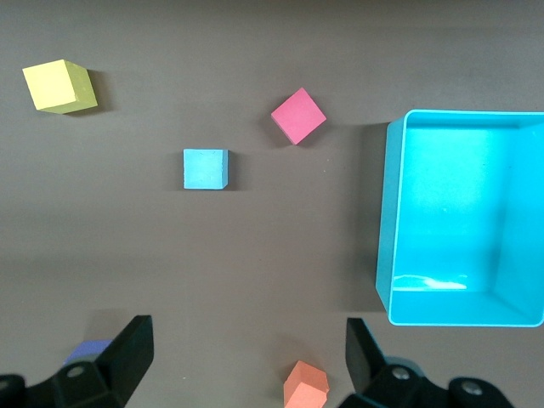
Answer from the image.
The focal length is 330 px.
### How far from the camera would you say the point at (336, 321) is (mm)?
Roughly 615 millimetres.

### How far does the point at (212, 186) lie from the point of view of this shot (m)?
Roughly 0.510 metres.

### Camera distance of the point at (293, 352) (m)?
Roughly 0.626 metres.

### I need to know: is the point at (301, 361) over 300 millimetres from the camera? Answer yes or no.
Yes.

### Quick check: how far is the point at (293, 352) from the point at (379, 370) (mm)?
Roughly 561 millimetres.

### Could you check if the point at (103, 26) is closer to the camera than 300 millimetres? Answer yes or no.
No.

